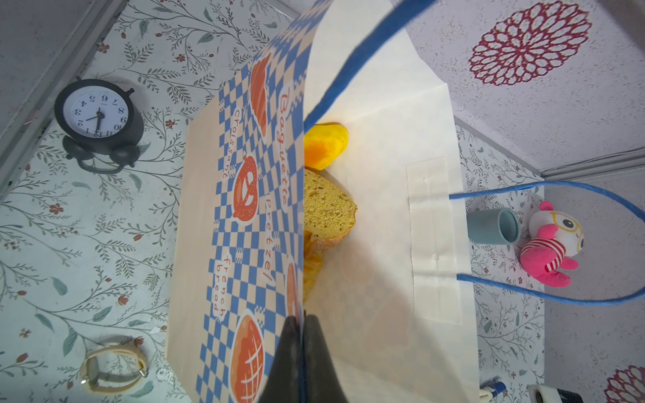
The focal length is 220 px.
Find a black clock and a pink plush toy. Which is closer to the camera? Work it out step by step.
Black clock: at (99, 118), depth ≈ 30.5 cm
Pink plush toy: at (556, 231), depth ≈ 54.8 cm
Compare the depths: 30.5 < 54.8
Closer to the camera: black clock
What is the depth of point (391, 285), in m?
0.251
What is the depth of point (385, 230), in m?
0.268
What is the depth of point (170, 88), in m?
0.369
